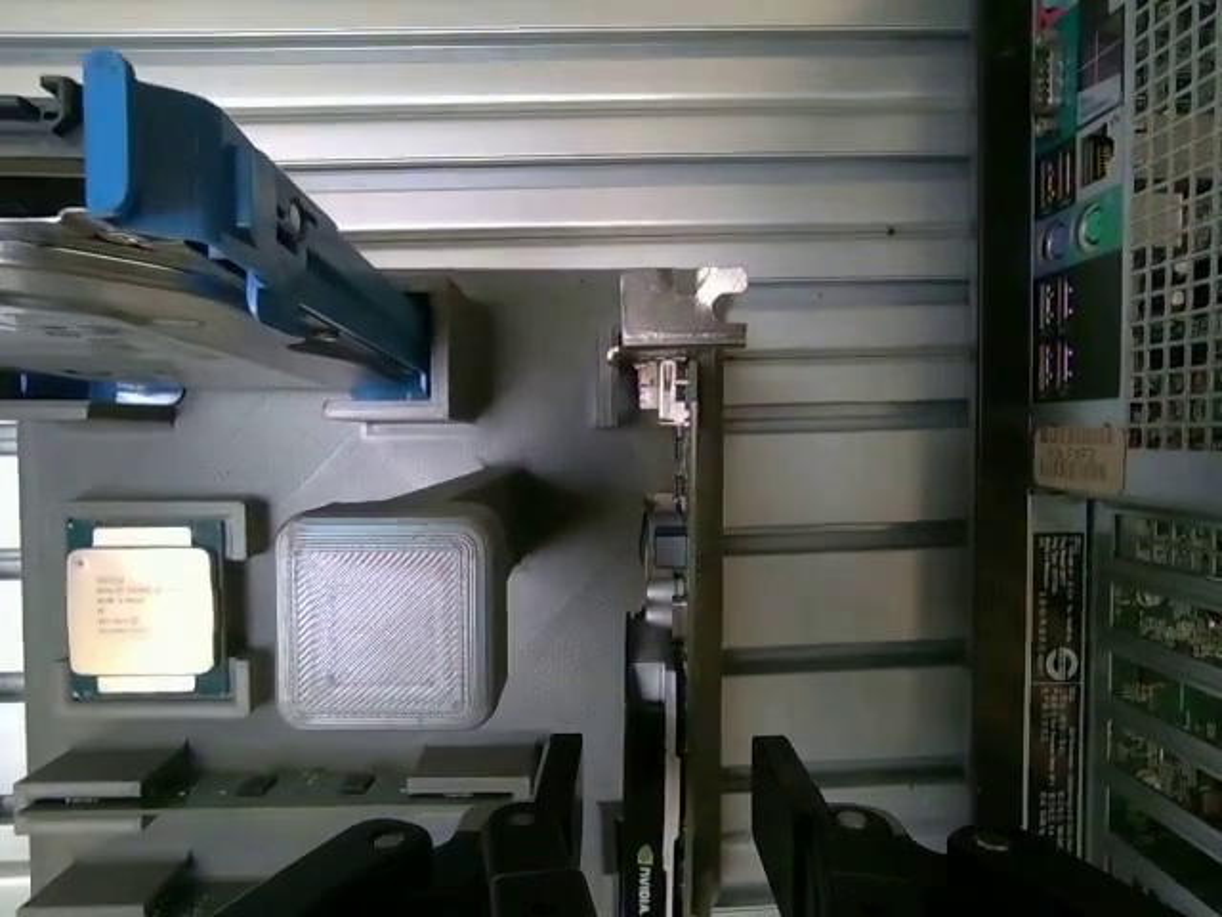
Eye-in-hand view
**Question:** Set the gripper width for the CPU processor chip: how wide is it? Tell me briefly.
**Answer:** Around 42 mm, I'd say.

